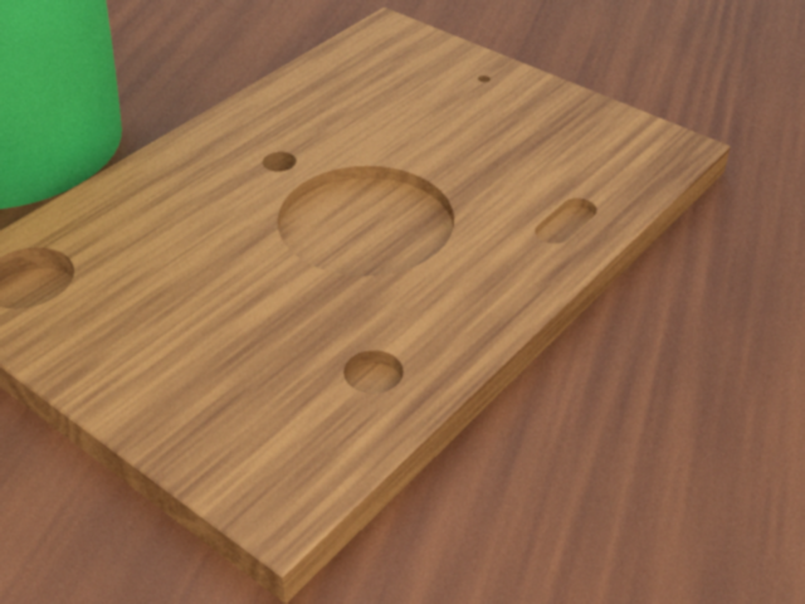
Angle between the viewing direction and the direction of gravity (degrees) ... 47
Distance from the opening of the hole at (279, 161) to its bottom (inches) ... 0.3
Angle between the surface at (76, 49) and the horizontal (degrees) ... 88
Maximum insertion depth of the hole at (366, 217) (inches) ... 0.2
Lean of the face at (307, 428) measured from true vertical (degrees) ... 90
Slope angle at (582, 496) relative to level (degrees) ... 0
